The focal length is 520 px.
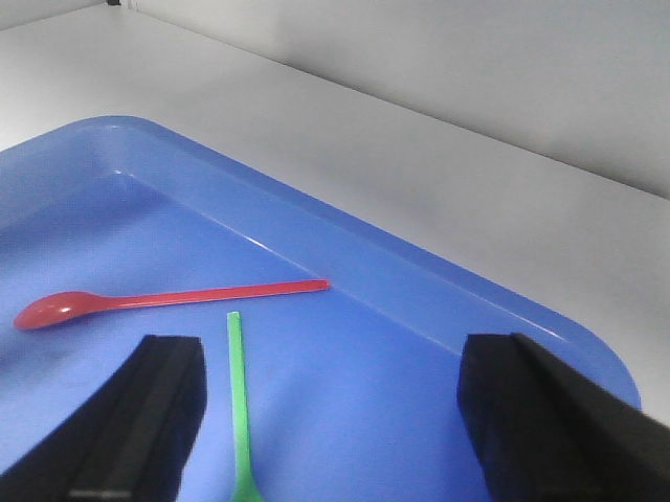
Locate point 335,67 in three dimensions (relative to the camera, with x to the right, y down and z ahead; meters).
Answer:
(0.001, -0.148, 0.464)

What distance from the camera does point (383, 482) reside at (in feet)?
0.646

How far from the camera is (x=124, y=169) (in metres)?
0.326

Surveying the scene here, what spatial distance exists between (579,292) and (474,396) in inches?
8.08

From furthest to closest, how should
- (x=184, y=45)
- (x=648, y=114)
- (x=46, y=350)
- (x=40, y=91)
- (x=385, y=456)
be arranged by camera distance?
(x=184, y=45)
(x=40, y=91)
(x=648, y=114)
(x=46, y=350)
(x=385, y=456)

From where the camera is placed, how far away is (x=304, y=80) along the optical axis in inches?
18.37

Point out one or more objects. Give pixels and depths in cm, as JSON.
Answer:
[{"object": "red spoon", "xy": [168, 299], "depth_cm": 25.3}, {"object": "green spoon", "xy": [239, 403], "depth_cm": 21.7}, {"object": "blue tray", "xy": [440, 282], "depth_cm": 24.1}]

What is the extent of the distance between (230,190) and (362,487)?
16.8 centimetres

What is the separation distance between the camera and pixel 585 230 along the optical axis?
323mm

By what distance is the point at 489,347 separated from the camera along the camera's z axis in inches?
4.28

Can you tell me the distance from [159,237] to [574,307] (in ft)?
0.739

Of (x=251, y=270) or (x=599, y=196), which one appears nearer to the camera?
(x=251, y=270)

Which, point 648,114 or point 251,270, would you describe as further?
point 648,114

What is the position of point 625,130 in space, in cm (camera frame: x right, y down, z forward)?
(19.6, -7.0, 35.3)

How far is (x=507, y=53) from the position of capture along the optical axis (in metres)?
0.373

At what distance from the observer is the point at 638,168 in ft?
1.185

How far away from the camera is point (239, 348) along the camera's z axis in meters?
0.236

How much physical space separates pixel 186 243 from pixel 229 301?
50mm
